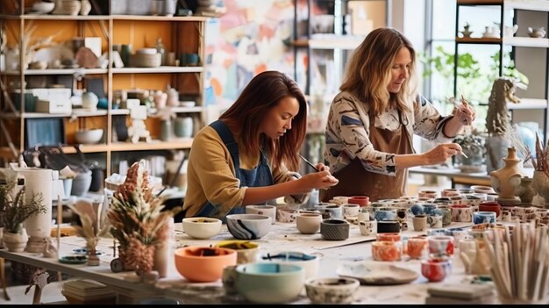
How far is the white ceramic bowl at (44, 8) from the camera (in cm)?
756.6
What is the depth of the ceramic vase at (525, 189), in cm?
466.4
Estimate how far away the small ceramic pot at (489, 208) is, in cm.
440.2
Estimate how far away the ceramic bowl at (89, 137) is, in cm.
796.5
